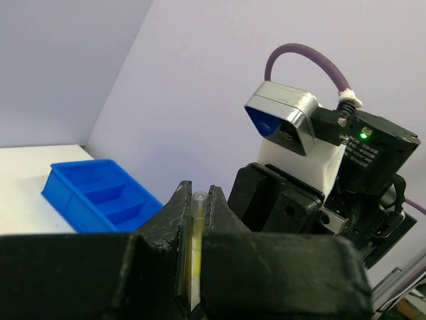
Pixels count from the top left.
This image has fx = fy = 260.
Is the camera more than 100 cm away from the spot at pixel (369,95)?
No.
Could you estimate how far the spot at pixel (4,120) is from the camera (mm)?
The spot at pixel (4,120) appears at a camera distance of 648 mm.
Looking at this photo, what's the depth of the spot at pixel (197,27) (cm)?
Measured from the camera, the spot at pixel (197,27) is 75.1 cm away.
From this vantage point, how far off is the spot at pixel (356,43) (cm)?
The distance from the camera to the spot at pixel (356,43) is 62.0 cm.
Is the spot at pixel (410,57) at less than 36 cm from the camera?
No.
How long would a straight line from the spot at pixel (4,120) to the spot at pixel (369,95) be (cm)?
From the spot at pixel (4,120) to the spot at pixel (369,95) it is 90.4 cm.
